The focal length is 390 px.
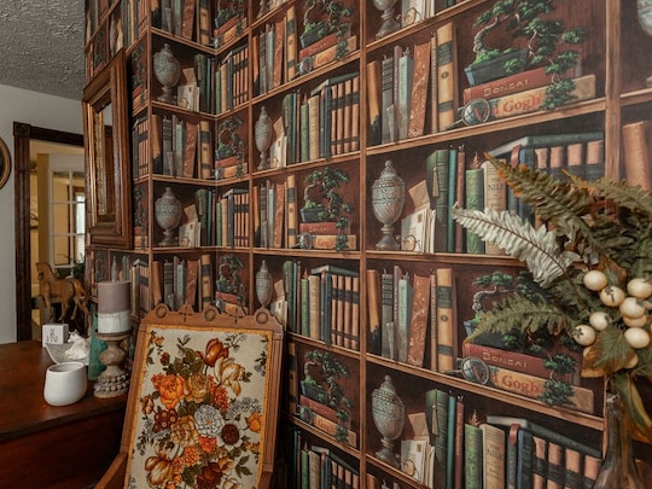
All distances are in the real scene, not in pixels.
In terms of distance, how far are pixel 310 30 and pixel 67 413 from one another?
5.28ft

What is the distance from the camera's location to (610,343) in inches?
22.8

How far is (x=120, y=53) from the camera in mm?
1784

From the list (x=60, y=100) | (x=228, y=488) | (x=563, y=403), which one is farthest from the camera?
(x=60, y=100)

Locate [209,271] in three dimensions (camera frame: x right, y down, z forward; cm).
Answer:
(-55, 13, 184)

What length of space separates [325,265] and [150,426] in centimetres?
85

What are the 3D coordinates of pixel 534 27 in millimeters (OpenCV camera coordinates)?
(436, -456, 804)

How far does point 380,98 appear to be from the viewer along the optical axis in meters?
1.12

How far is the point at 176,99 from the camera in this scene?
1719 millimetres

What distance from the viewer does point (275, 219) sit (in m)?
1.51

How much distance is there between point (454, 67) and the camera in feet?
3.11

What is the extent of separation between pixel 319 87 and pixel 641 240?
1.02 metres

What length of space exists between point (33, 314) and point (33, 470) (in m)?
3.36

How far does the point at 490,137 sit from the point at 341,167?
1.62ft

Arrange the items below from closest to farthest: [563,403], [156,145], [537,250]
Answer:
[537,250] → [563,403] → [156,145]

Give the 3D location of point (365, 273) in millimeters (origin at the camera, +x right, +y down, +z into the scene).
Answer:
(119, 88, 1173)

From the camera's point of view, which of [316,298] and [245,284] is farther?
[245,284]

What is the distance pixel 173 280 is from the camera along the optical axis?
1.74 meters

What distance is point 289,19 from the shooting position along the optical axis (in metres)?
1.41

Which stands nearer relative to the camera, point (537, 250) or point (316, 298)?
point (537, 250)

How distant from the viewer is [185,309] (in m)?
1.49

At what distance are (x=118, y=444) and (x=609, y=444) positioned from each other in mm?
1641
